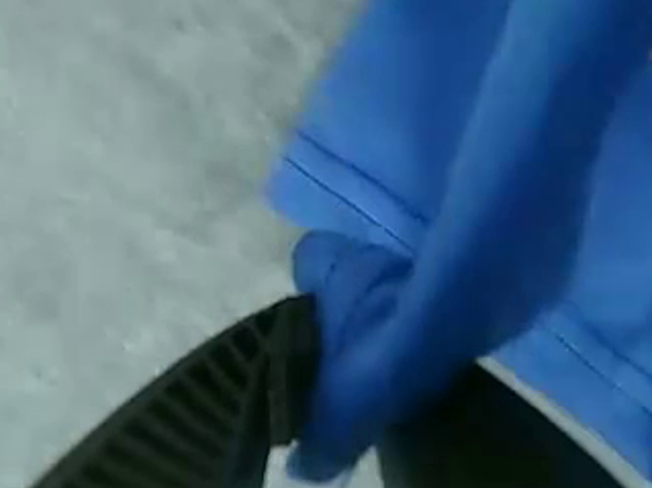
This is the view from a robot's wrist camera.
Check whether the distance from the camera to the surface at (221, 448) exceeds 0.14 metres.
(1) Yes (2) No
2
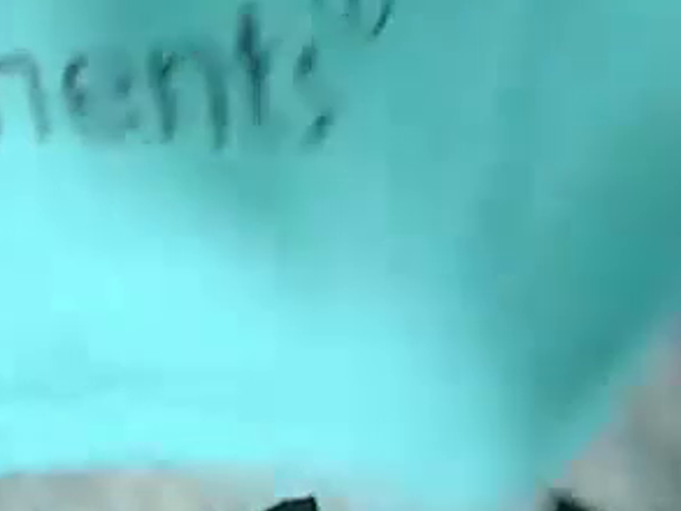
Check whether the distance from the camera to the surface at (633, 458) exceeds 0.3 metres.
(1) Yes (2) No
2
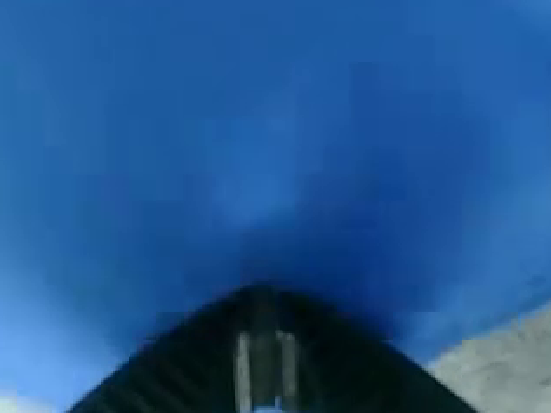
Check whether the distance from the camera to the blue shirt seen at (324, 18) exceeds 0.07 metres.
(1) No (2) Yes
2
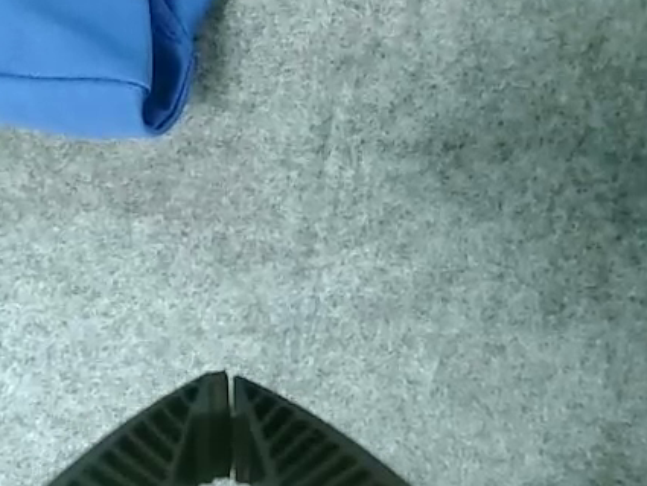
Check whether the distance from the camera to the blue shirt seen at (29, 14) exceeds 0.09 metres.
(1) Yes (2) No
1
